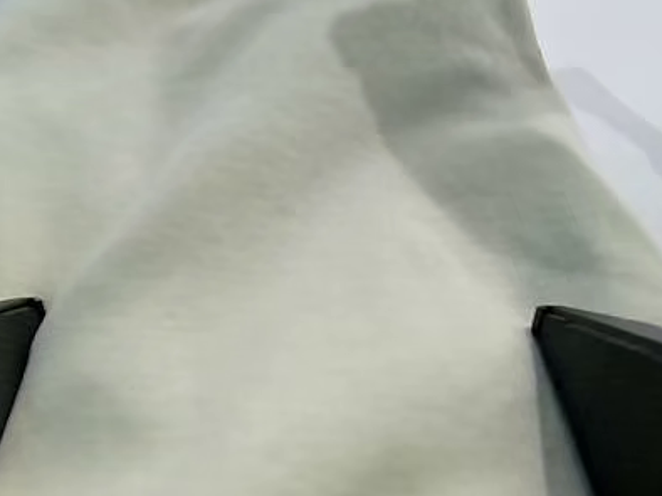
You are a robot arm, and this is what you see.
depth from camera for the T-shirt located at (281,290)

3.4 inches.

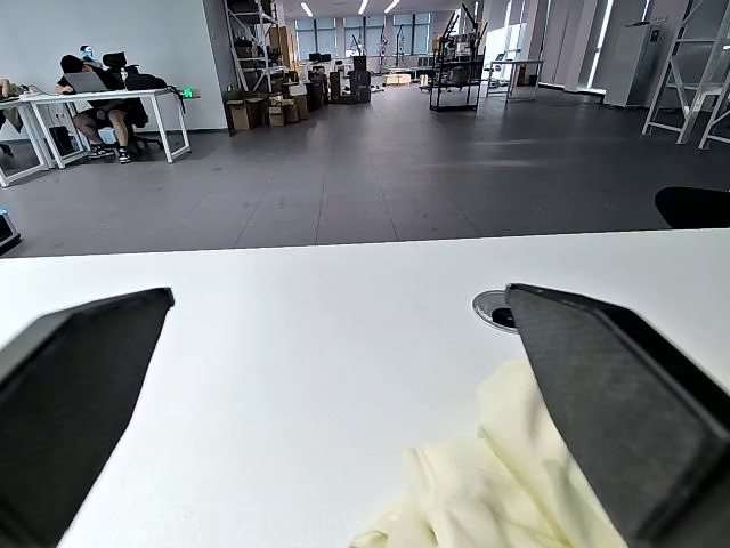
depth from camera for the spot at pixel (461,393)

9.6 inches.

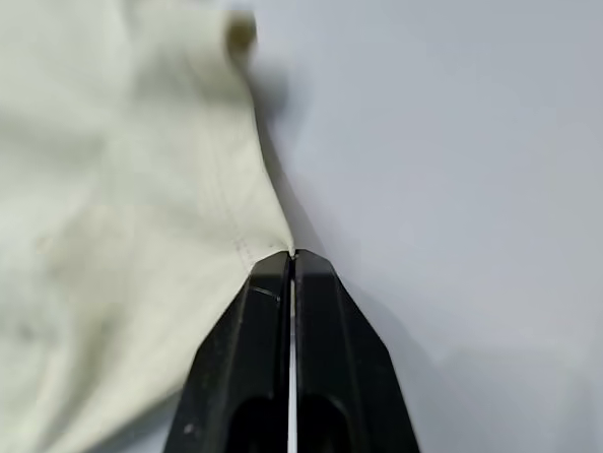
depth from camera for the spot at pixel (305,131)

4.4 inches.

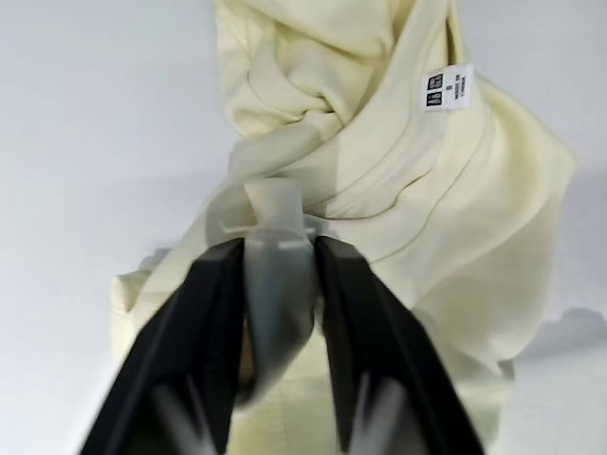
depth from camera for the T-shirt located at (407,189)

5.2 inches.

